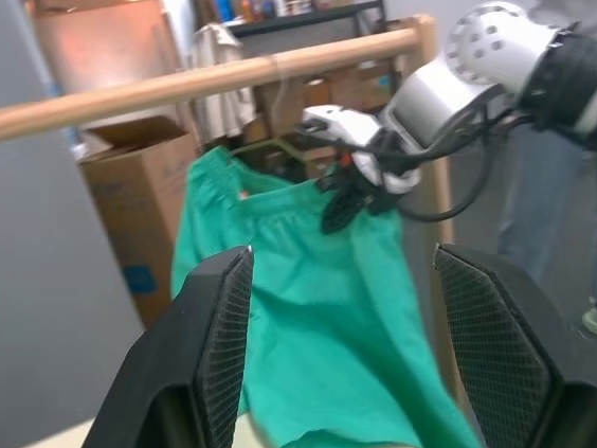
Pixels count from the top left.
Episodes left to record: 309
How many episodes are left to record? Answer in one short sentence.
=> There are 309 episodes left to record.
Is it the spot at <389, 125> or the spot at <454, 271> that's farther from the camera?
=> It's the spot at <389, 125>.
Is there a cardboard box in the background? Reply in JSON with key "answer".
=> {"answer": "yes"}
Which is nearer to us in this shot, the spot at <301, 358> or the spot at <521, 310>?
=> It looks like the spot at <521, 310> is nearer.
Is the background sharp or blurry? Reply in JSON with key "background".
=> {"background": "blurry"}
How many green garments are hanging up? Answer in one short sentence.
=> There is one green garment hanging up.
